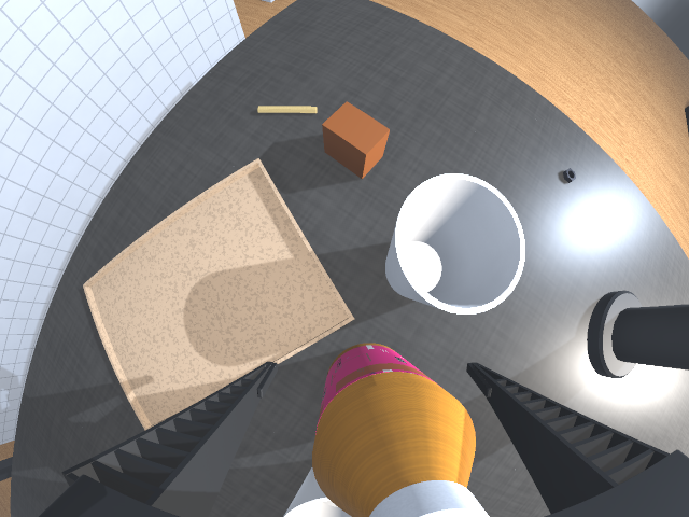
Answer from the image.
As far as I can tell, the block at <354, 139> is 0.202 m from the camera.
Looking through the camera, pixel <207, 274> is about 0.225 m away.
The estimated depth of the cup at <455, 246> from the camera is 0.199 m.
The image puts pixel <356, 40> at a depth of 0.270 m.
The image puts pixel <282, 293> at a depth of 0.224 m.
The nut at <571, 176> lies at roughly 0.247 m from the camera.
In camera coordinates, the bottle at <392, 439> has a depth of 0.077 m.
